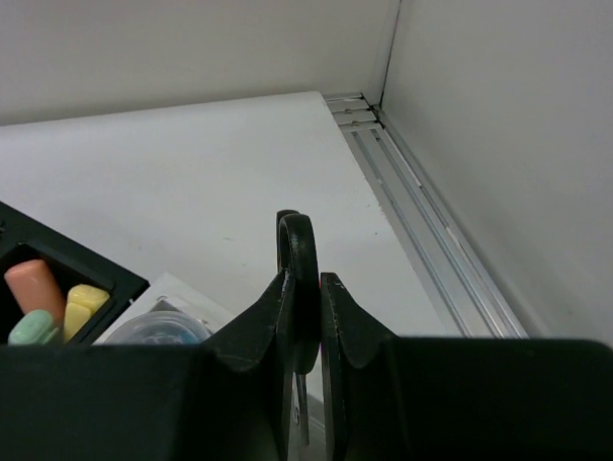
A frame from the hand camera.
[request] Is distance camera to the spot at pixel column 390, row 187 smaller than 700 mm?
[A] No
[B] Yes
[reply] B
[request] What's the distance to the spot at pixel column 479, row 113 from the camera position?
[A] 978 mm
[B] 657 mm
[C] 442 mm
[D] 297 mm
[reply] C
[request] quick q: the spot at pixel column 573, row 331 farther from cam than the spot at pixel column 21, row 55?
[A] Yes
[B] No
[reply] B
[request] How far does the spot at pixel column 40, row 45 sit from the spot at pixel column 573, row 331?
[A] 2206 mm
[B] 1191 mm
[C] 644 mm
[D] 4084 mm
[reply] C
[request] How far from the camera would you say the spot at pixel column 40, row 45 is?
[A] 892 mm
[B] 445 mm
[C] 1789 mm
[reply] B
